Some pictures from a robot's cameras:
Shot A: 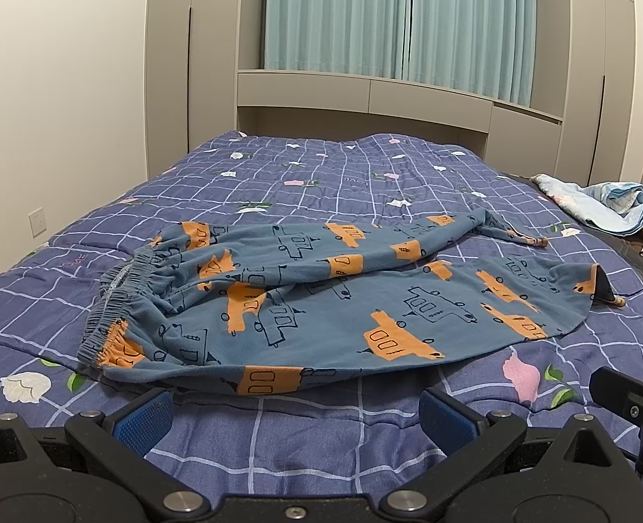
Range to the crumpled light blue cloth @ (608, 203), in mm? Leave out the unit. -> 1059
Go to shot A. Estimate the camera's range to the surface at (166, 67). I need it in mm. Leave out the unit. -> 1776
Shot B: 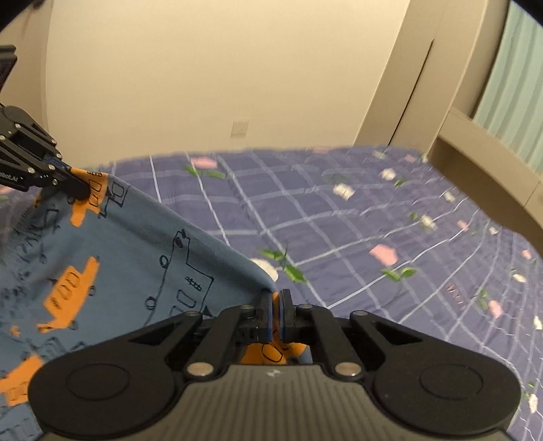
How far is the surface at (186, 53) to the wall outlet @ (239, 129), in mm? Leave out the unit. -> 498
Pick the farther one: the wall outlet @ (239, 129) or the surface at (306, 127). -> surface at (306, 127)
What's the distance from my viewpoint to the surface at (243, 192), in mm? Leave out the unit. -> 378
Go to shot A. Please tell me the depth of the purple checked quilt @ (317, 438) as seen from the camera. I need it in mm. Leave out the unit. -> 217
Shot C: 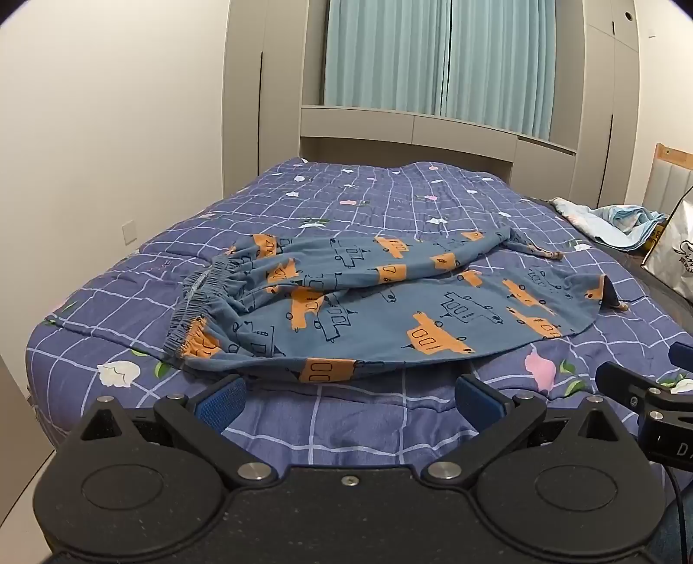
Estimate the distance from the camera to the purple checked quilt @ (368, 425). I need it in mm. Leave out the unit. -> 222
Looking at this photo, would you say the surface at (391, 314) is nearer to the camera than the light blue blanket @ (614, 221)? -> yes
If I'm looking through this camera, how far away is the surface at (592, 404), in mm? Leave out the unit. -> 76
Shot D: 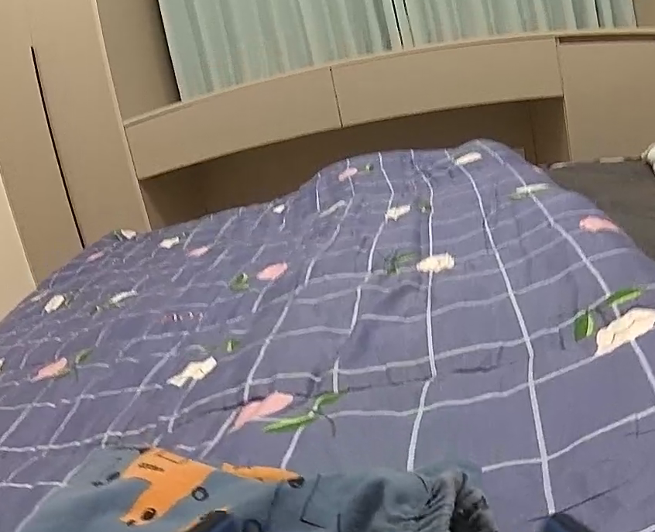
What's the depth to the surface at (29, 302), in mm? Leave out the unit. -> 1011
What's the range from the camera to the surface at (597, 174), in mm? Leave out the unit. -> 1004
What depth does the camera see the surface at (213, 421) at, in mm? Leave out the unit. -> 369
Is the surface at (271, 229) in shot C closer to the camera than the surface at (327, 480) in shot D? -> no
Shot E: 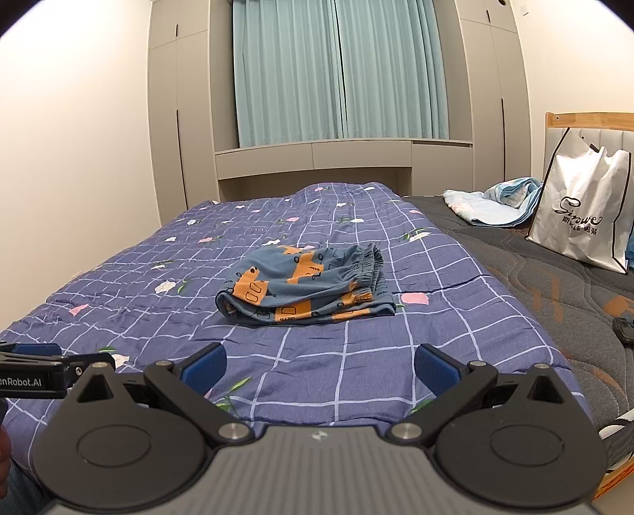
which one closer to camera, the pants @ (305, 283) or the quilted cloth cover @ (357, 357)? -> quilted cloth cover
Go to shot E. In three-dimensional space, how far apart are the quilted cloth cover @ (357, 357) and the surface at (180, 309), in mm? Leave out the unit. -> 289
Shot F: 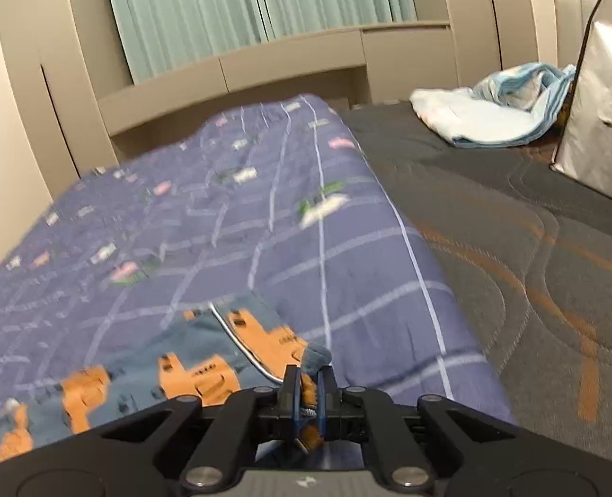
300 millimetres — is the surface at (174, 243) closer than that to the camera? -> no
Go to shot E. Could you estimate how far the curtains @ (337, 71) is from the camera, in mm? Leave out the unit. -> 1954
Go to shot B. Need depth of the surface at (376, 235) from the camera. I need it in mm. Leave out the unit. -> 388
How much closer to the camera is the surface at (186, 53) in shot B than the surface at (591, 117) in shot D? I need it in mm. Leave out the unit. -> 758
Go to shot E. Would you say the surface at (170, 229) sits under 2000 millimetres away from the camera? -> yes
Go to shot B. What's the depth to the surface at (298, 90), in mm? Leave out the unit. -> 1207
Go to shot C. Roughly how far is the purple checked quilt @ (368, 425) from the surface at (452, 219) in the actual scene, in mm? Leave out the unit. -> 600
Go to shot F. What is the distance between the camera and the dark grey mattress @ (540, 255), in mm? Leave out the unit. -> 301
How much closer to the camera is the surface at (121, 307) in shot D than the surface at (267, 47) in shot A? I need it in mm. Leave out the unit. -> 1384
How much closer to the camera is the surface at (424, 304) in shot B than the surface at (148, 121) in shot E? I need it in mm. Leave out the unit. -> 1428
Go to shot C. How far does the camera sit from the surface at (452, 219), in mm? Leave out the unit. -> 707
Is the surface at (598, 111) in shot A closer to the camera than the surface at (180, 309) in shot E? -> no
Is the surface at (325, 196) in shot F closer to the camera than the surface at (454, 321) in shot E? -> no
